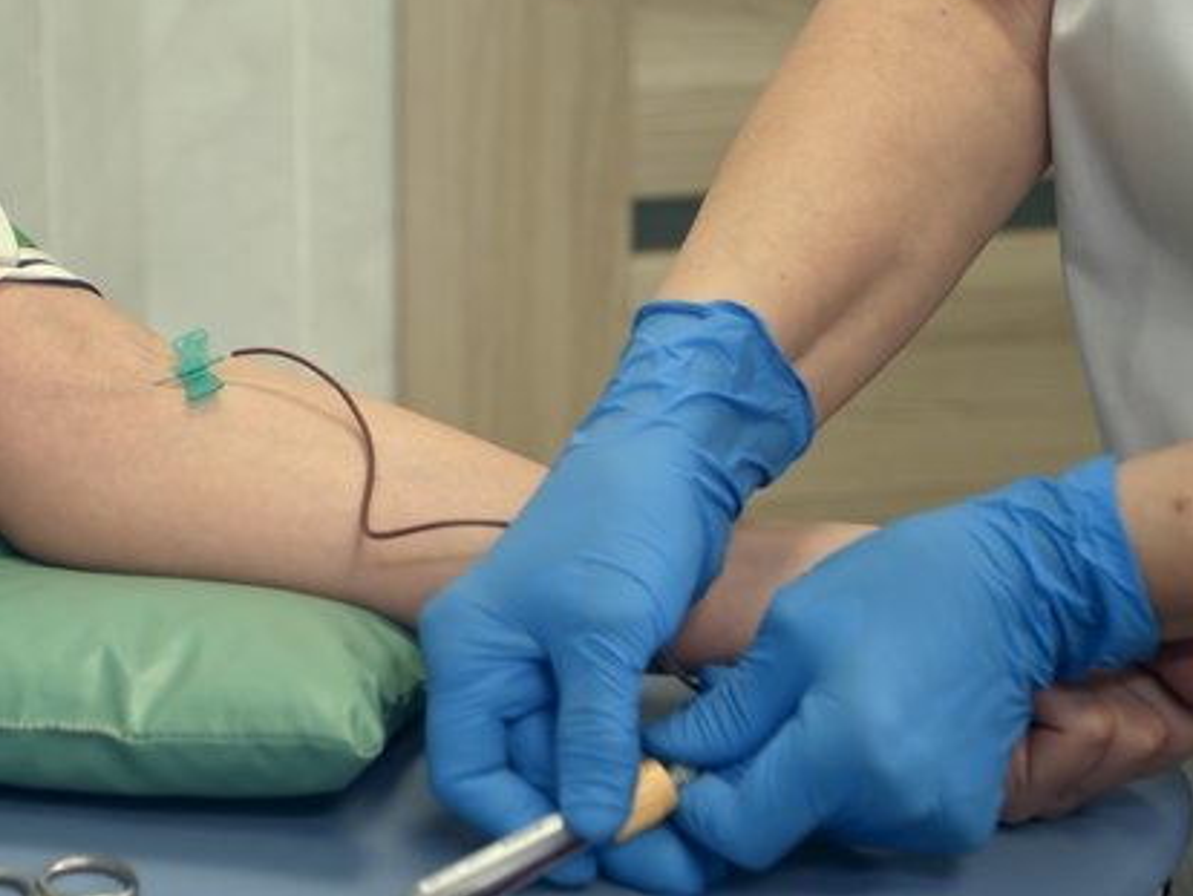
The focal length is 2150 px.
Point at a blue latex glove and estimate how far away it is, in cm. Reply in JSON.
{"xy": [606, 574], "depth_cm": 59.1}
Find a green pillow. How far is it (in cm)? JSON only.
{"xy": [76, 678], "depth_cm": 60.6}
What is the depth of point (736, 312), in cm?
65.2
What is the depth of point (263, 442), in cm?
70.5
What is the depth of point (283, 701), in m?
0.591
